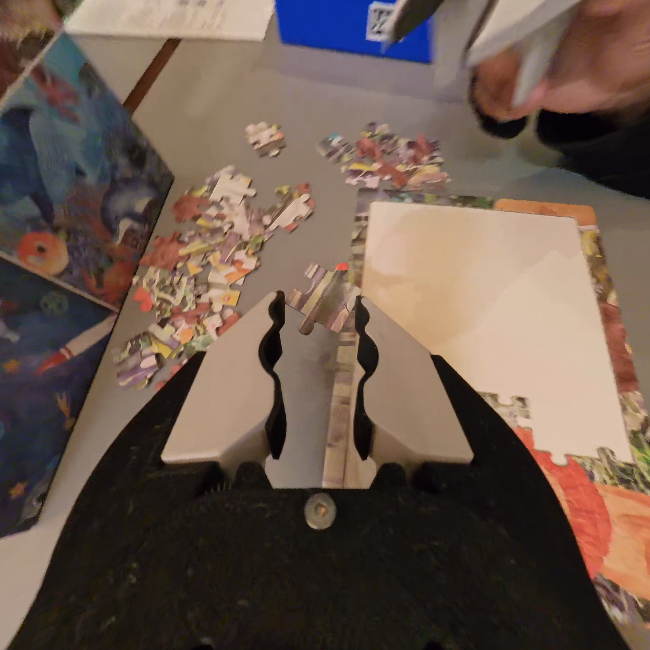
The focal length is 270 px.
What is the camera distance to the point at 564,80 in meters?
0.172

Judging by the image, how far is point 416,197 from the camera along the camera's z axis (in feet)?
0.856

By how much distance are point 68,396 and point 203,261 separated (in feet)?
0.447

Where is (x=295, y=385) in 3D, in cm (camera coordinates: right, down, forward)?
(-2.2, 4.5, 20.2)

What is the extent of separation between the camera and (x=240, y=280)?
9.18 inches

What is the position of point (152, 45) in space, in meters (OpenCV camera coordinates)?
(-0.229, -0.372, 0.362)

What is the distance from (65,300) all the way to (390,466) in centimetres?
23.4

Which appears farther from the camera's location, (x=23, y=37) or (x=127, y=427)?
(x=23, y=37)

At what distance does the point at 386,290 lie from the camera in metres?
0.227

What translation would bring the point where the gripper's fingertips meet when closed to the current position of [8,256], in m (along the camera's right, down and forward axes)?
(-0.181, -0.025, 0.004)

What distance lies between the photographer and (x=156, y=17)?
0.381 meters

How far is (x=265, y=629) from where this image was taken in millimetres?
38

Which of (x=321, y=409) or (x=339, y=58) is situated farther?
(x=339, y=58)

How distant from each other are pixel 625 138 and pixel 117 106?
0.389 metres

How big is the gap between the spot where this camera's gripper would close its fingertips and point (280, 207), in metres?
0.149

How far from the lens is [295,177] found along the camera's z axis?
27.5 cm

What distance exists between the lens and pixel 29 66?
16.1 centimetres

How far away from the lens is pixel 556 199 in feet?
0.840

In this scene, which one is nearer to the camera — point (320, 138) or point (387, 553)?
point (387, 553)

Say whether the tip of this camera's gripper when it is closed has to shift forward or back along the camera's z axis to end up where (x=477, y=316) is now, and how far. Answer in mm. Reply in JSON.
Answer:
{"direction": "forward", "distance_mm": 65}

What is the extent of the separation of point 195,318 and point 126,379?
0.066 metres

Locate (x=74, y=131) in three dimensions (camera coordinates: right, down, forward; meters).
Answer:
(-0.171, -0.132, 0.186)

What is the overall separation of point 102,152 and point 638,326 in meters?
0.430

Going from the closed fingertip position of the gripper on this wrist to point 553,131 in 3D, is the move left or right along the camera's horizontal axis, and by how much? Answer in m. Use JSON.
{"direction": "right", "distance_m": 0.191}

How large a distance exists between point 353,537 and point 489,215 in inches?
11.30

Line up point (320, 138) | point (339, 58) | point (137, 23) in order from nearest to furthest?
point (320, 138)
point (339, 58)
point (137, 23)

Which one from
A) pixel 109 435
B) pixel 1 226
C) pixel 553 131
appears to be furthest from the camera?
pixel 553 131
